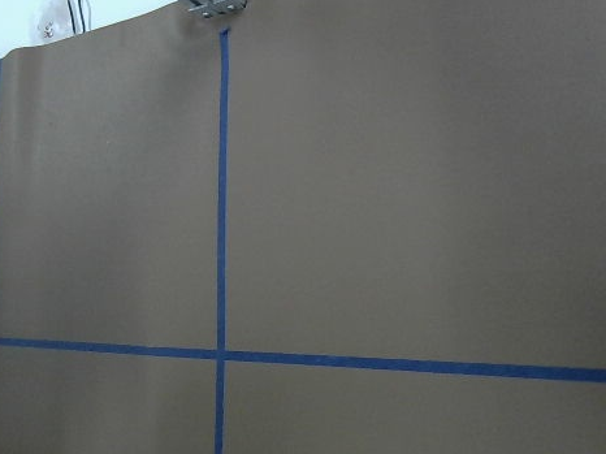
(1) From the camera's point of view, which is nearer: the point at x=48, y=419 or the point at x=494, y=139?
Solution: The point at x=494, y=139.
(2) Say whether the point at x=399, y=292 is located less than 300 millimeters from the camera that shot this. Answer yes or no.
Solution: No.
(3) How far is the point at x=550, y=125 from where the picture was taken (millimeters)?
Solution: Approximately 490 millimeters.
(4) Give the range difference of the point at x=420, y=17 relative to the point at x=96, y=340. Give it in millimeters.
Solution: Approximately -129 millimeters.
